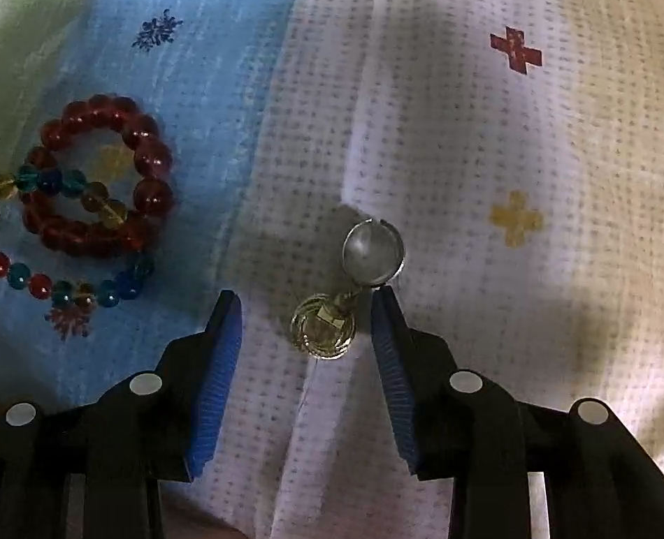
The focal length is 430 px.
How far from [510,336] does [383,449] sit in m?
0.05

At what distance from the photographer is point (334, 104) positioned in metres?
0.13

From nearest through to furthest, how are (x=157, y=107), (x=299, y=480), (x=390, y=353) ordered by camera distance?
(x=390, y=353) < (x=299, y=480) < (x=157, y=107)

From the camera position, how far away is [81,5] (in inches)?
6.07

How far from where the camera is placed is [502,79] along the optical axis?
12.0cm

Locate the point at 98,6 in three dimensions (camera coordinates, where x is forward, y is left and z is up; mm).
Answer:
(152, 111, 120)

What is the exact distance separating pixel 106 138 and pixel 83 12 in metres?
0.08

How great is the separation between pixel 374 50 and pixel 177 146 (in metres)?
0.07

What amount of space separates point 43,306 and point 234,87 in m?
0.11

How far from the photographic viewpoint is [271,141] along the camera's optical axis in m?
0.13

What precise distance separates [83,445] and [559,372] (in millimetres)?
119

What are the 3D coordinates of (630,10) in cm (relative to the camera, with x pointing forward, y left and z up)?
(11.6, -12.1, 9.5)

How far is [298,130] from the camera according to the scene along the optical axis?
129 mm

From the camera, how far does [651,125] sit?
0.371 ft

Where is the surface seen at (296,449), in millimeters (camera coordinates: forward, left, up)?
(119, 10, -54)

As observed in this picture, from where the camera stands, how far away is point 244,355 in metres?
0.12

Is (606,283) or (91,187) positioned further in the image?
(91,187)

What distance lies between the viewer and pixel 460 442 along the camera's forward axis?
0.237 feet

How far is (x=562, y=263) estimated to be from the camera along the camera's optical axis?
0.369 feet

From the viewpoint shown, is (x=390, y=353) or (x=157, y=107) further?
(x=157, y=107)

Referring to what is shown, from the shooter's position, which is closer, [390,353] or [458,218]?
[390,353]

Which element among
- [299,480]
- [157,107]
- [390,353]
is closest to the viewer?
[390,353]

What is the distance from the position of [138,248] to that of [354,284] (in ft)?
0.23
